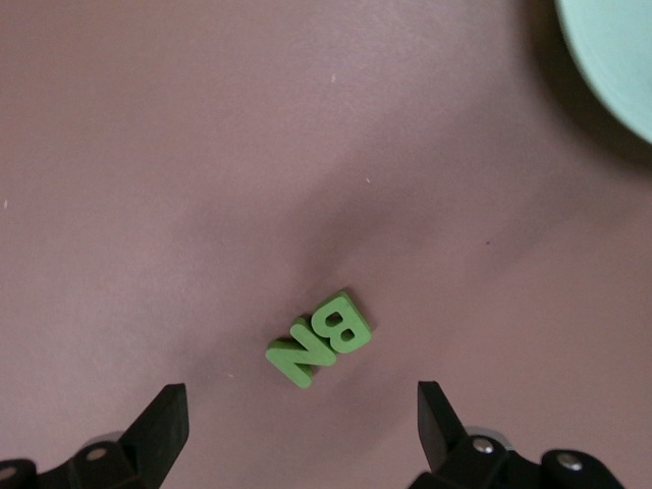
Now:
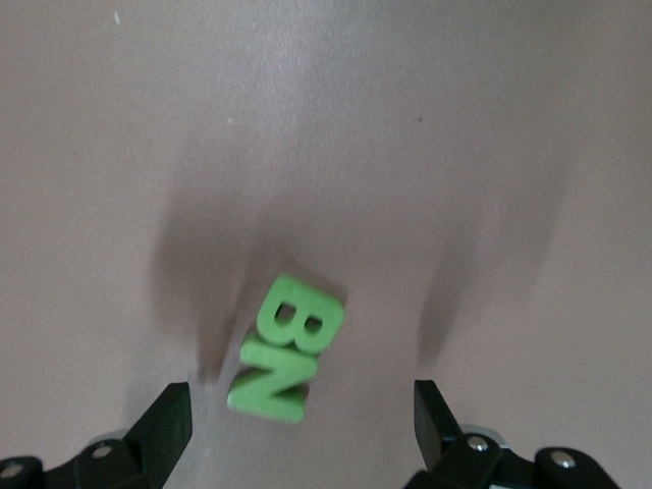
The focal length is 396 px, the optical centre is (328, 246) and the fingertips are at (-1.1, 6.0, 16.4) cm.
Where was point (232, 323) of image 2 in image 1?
[294, 305]
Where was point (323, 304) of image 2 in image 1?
[360, 325]
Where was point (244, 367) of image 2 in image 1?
[286, 336]
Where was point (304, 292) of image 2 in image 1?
[352, 313]
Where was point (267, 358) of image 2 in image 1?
[306, 340]
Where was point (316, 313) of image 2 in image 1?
[353, 329]
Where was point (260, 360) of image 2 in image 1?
[301, 339]
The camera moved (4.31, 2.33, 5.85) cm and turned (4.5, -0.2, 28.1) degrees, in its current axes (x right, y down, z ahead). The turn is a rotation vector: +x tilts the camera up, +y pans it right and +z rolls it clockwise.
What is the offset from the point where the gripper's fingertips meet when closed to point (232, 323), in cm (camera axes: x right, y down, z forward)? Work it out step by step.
Match in image 1: (294, 305)
Lens distortion: small
With the camera's turn undone = (294, 305) rotated by (-4.5, 0.2, -28.1) degrees = (335, 345)
Shift in x = 335 − 232 = 103 px
Pixels from centre = 335 − 328 = 7 px
Depth = (focal length × move right − pixels from centre × move ahead) / shift = (396 × 4.31 − 7 × 5.85) / 103 = (1706.76 − 40.95) / 103 = 1665.81 / 103 = 16.2 cm
Right of the camera = (x − centre x) × depth / focal length = (232 − 328) × 16.2 / 396 = -3.9 cm
Down from the camera = (y − centre y) × depth / focal length = (323 − 246) × 16.2 / 396 = 3.1 cm
From the fingertips = (right, down, depth) − fingertips = (-3.9, 3.1, 16.2) − (-1.1, 6.0, 16.4) = (-2.8, -2.9, -0.2) cm
Between the fingers? no
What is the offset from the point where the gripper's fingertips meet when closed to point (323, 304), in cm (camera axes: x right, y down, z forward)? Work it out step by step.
Match in image 1: (360, 325)
Lens distortion: small
With the camera's turn undone = (360, 325) rotated by (-4.5, 0.2, -28.1) degrees = (403, 331)
Shift in x = 403 − 323 = 80 px
Pixels from centre = 403 − 328 = 75 px
Depth = (focal length × move right − pixels from centre × move ahead) / shift = (396 × 4.31 − 75 × 5.85) / 80 = (1706.76 − 438.75) / 80 = 1268.01 / 80 = 15.9 cm
Right of the camera = (x − centre x) × depth / focal length = (323 − 328) × 15.9 / 396 = -0.2 cm
Down from the camera = (y − centre y) × depth / focal length = (304 − 246) × 15.9 / 396 = 2.3 cm
From the fingertips = (right, down, depth) − fingertips = (-0.2, 2.3, 15.9) − (-1.1, 6.0, 16.4) = (0.9, -3.7, -0.5) cm
Between the fingers? no
